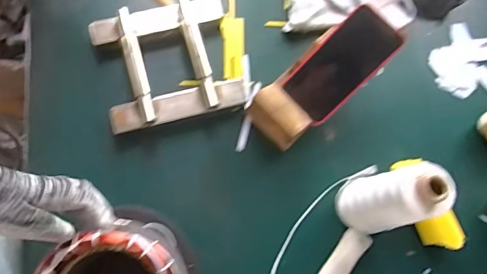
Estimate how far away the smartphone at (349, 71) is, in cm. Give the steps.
Edges: (296, 104), (385, 20)
True size across the view ~ 17.0 cm
Size in pixels = sqrt((385 - 296)**2 + (104 - 20)**2) = 122 px
Focal length ~ 410 px
Distance = focal length * true size / size in pixels = 410 * 17.0 / 122 = 57.1 cm
